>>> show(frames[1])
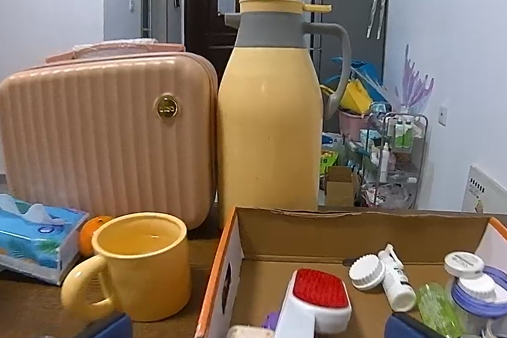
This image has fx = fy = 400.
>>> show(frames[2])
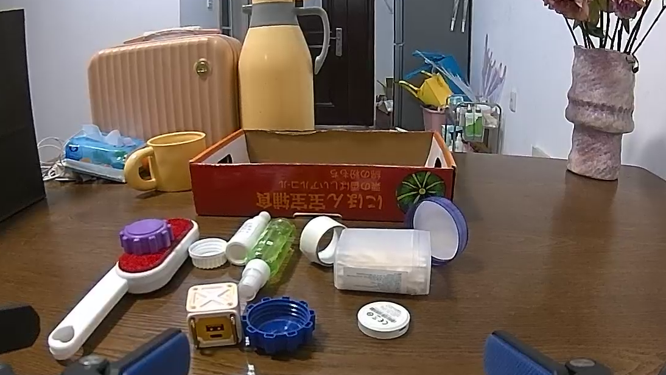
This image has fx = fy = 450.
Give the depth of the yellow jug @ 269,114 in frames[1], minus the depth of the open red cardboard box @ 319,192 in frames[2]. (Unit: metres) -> -0.084 m.
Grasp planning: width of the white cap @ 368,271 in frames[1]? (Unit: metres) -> 0.039 m.
